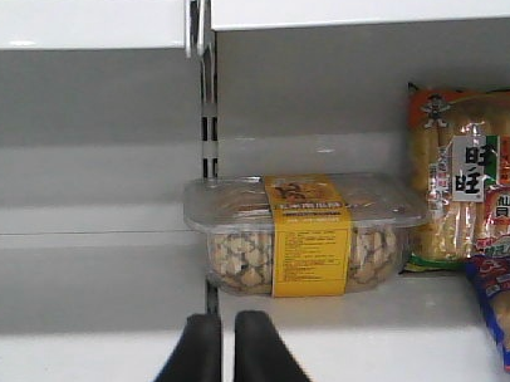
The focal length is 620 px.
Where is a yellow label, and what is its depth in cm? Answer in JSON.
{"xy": [309, 211], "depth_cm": 59.1}
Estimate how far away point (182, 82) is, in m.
0.69
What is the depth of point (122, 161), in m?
0.72
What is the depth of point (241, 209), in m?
0.62
